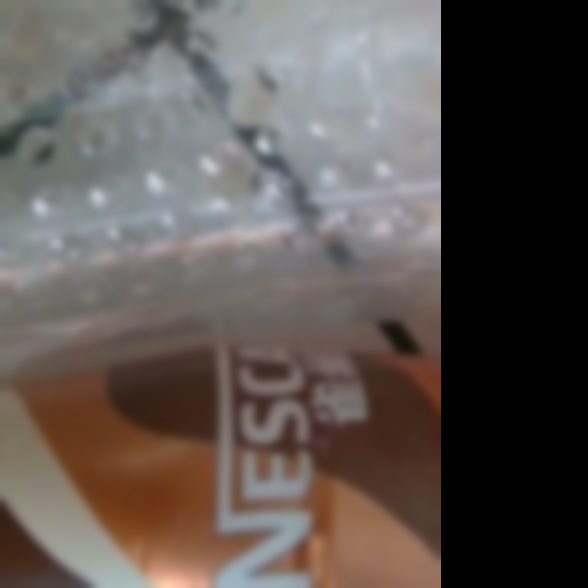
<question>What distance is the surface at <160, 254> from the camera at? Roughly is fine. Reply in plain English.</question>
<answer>About 9 centimetres.</answer>
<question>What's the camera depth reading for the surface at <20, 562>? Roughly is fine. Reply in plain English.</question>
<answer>It's 10 centimetres away.</answer>
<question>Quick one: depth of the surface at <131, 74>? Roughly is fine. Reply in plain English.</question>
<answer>About 8 centimetres from the camera.</answer>
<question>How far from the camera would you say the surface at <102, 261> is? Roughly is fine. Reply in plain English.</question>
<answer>9 centimetres or so.</answer>
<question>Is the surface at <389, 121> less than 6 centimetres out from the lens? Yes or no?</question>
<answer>no</answer>
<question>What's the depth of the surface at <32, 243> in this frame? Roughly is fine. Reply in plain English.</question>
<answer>About 9 centimetres.</answer>
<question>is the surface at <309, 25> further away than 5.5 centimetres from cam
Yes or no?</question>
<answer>yes</answer>
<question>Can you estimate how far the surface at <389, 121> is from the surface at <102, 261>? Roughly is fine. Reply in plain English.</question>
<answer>It comes to 4 centimetres.</answer>
